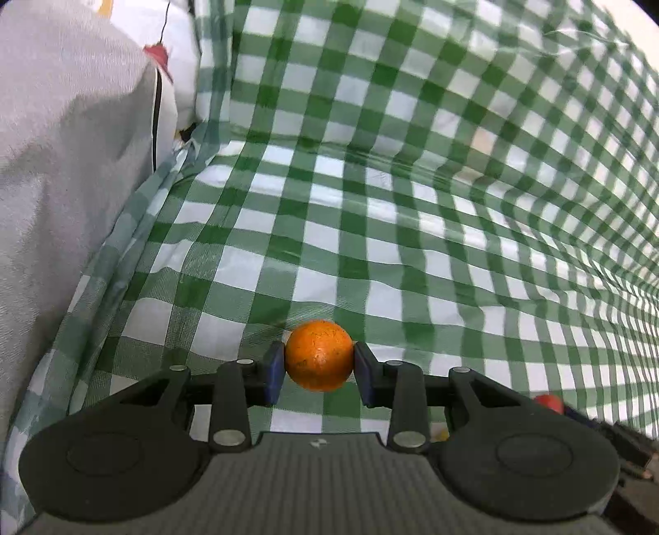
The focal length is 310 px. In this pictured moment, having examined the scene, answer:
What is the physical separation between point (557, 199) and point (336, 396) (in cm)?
46.5

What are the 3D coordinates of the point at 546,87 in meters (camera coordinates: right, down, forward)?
(0.298, -0.249, 0.263)

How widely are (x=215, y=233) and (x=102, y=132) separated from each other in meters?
0.129

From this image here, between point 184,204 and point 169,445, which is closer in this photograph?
point 169,445

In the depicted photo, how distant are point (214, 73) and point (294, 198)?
16.1 centimetres

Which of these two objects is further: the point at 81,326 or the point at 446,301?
the point at 446,301

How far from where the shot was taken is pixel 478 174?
369 mm

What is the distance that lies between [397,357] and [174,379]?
0.604 feet

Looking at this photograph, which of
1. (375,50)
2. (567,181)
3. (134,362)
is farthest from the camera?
(567,181)

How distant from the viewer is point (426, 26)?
0.240m

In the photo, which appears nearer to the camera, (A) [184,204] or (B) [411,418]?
(B) [411,418]

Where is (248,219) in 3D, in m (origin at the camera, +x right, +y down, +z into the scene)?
(-0.066, -0.051, 0.272)

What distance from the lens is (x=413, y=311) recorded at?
26.0 centimetres

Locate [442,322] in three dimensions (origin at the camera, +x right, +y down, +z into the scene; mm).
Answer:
(110, 43, 260)

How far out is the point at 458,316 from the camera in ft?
0.883

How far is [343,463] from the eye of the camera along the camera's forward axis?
5.3 centimetres

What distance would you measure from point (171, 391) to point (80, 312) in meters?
0.138

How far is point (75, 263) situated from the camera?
0.525 feet

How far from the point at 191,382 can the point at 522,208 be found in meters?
0.500

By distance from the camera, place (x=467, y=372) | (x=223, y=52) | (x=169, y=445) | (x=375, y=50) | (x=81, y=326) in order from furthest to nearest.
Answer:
(x=375, y=50)
(x=223, y=52)
(x=81, y=326)
(x=467, y=372)
(x=169, y=445)

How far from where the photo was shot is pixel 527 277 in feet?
1.100

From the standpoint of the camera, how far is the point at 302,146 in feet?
1.164

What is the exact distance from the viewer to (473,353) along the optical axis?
252mm
